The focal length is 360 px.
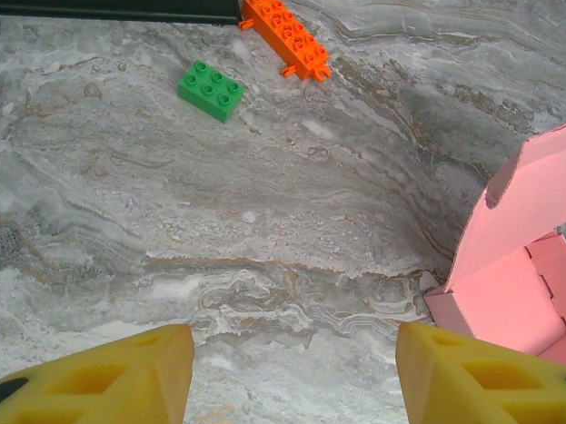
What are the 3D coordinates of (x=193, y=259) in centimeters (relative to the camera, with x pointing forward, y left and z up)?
(28.3, 7.1, -3.7)

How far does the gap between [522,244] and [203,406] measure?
0.306 meters

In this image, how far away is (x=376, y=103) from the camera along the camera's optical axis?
379mm

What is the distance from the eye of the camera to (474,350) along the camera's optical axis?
2.83 inches

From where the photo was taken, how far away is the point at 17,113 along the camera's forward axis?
0.908ft

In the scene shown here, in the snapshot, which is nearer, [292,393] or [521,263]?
[292,393]

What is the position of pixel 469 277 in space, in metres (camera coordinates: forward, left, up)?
(0.347, -0.184, -0.064)

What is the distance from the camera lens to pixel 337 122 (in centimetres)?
35.8

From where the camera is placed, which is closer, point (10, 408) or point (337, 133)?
point (10, 408)

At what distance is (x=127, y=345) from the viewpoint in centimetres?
7.8

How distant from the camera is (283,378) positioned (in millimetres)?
276

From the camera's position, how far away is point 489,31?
47.0cm

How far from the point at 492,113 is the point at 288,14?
0.892 feet

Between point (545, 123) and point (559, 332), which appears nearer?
point (559, 332)

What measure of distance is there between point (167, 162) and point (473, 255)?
256 millimetres

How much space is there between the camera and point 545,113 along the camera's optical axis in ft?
1.489

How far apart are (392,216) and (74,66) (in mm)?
313

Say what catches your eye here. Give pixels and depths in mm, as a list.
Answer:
- paper box (516,274): 364 mm
- green brick (211,90): 305 mm
- orange brick (285,32): 347 mm
